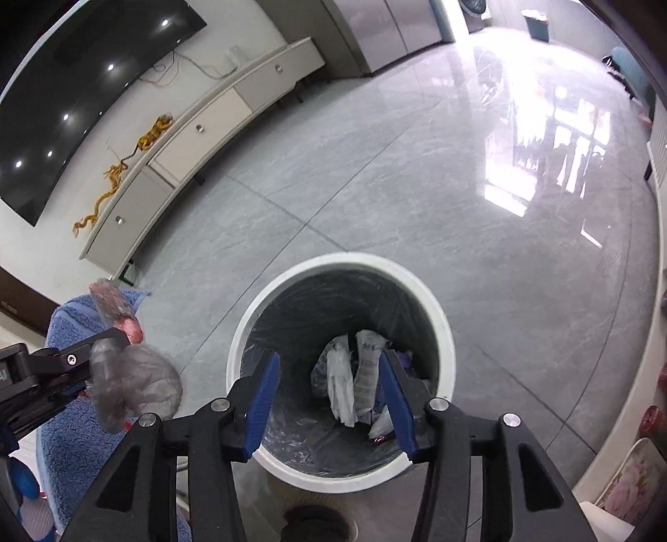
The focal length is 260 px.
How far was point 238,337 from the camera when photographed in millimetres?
313

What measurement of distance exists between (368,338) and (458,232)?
1.182ft

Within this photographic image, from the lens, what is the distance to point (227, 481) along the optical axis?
5.0 centimetres

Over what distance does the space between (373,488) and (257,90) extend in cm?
171.9

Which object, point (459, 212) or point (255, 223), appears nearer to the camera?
point (459, 212)

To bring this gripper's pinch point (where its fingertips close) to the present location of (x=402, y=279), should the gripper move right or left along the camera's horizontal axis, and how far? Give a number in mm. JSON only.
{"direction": "right", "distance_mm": 75}

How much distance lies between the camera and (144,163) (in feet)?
3.061

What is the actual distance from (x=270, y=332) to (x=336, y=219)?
0.460 metres

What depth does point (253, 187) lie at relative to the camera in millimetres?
999

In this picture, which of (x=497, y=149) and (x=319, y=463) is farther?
(x=497, y=149)

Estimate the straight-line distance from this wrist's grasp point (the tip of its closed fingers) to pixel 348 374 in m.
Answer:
0.245

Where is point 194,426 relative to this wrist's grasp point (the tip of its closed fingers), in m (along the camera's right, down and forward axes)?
(-0.045, 0.007, -0.063)

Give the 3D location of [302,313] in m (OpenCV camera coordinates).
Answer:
(-0.039, 0.034, 0.370)

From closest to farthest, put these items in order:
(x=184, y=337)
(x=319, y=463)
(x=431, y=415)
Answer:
(x=431, y=415)
(x=319, y=463)
(x=184, y=337)

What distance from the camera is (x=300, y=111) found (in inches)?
47.40

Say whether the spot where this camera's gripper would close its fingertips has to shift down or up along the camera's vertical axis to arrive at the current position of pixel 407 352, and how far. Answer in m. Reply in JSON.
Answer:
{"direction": "down", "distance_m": 0.052}

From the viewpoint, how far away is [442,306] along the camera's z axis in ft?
1.606

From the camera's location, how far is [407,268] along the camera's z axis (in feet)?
1.833

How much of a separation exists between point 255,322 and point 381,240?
406 millimetres

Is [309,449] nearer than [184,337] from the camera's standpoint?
Yes

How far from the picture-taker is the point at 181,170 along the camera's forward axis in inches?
43.25

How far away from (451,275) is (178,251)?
115.8 cm

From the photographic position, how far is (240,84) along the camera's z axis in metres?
0.988

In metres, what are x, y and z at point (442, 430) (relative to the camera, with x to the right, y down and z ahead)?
(0.036, 0.044, 0.067)

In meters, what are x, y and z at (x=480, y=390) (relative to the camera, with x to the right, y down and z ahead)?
(0.280, 0.185, 0.388)

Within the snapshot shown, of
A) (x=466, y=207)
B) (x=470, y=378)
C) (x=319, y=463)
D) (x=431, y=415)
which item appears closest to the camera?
(x=431, y=415)

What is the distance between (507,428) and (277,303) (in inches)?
12.08
